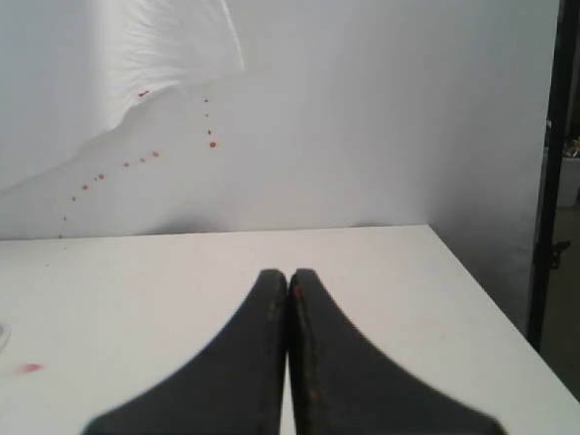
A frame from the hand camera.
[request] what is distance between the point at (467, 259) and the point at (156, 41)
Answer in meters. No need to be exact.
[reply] Just about 0.61 meters.
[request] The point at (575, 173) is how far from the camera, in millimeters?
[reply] The camera is 2740 millimeters from the point at (575, 173).
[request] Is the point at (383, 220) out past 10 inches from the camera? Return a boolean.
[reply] True
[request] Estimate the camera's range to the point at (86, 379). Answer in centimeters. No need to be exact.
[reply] Roughly 46 centimeters from the viewpoint.
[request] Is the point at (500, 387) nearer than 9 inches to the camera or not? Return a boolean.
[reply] False
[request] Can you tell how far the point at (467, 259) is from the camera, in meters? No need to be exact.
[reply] I'd estimate 0.84 meters.
